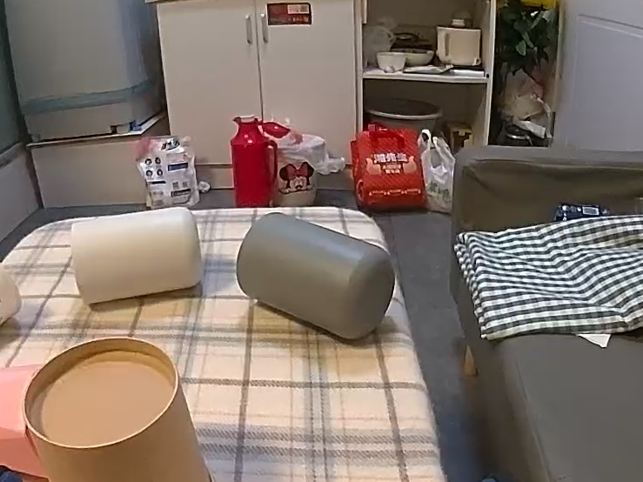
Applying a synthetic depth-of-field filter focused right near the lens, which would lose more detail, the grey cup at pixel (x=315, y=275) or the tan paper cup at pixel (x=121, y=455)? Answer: The grey cup
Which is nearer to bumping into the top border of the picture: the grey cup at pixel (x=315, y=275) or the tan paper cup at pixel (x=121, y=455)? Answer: The grey cup
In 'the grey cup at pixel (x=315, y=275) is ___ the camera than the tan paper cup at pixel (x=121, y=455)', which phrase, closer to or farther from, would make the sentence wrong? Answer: Closer to
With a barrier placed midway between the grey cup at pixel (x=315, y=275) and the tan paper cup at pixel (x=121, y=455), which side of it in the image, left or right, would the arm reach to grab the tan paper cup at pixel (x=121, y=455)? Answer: Left
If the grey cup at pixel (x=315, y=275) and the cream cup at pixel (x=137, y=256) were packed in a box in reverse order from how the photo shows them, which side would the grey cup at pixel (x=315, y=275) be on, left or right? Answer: Left
